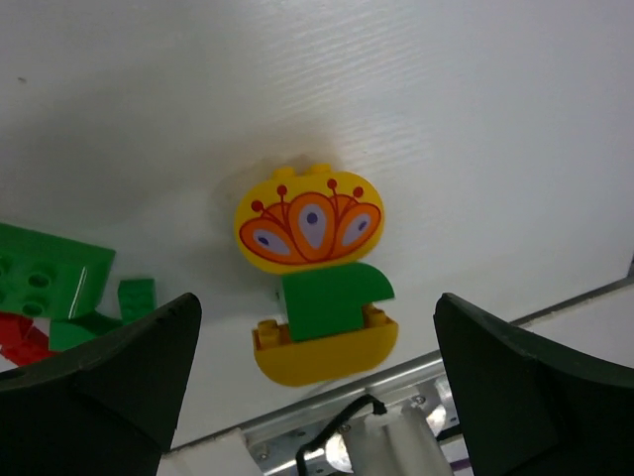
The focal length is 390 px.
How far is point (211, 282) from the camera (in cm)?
20.5
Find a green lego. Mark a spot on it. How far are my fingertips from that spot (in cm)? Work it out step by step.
Where the fingertips would meet: pixel (316, 302), depth ≈ 14.9 cm
Green lego: pixel (53, 277), depth ≈ 16.1 cm
Ahead = object depth - fingertip depth = 16.1 - 14.9 = 1.2 cm
Right of the fingertips ≈ -11.0 cm
Down from the fingertips ≈ -0.8 cm
Distance = sqrt(ahead^2 + right^2 + down^2) = sqrt(1.2^2 + (-11.0)^2 + (-0.8)^2) = 11.1 cm
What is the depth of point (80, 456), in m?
0.07
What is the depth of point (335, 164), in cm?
18.7
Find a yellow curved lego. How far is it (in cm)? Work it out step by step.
Pixel: (318, 218)
Edges: (233, 228), (382, 205)
Size in pixels = sqrt((382 - 233)^2 + (228 - 205)^2) = 151 px
Real size ≈ 6.2 cm
Depth = focal length * real size / size in pixels = 390 * 6.2 / 151 = 16.0 cm
